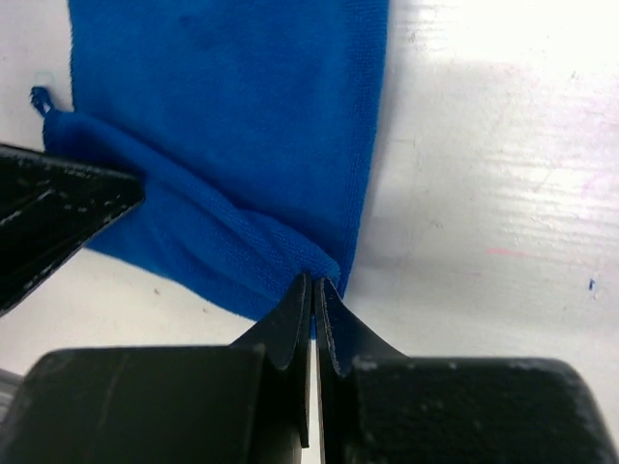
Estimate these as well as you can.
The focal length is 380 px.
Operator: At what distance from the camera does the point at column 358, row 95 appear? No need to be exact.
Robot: 0.14 meters
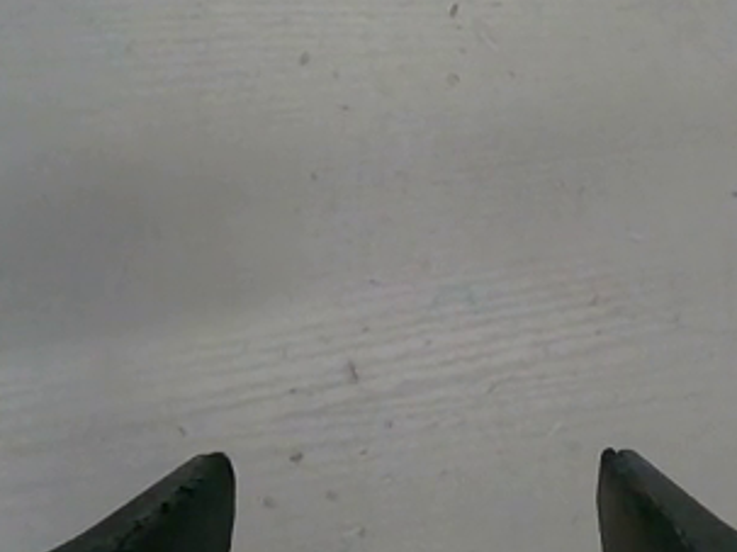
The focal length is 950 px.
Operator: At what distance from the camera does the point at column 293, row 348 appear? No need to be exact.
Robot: 0.27 meters
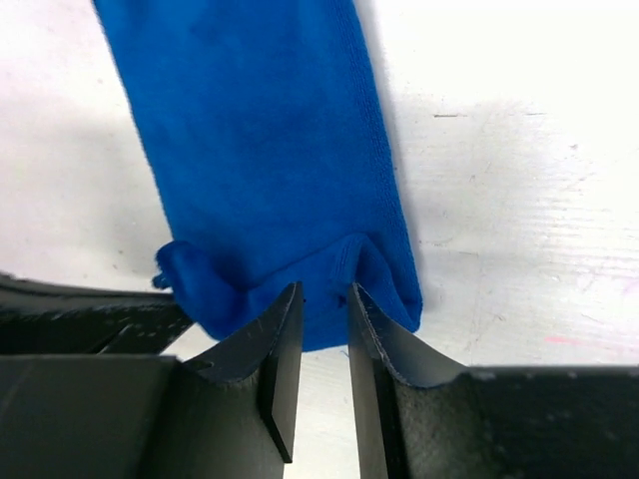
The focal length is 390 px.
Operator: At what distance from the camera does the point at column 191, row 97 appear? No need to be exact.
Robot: 0.21 meters
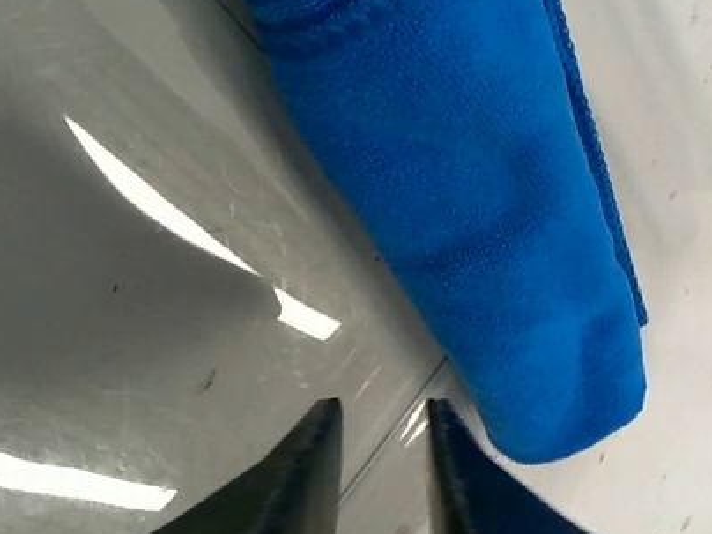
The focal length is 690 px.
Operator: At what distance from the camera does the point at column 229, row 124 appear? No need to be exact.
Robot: 0.16 meters
